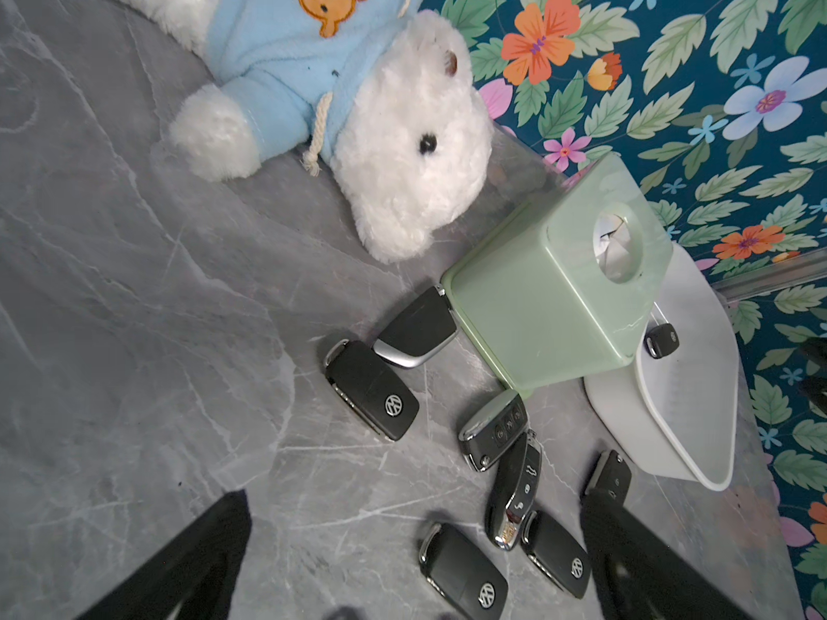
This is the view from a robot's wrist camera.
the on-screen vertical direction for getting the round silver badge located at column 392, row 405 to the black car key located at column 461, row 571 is down
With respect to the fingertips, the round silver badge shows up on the left side of the frame.
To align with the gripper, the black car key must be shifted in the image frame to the left.
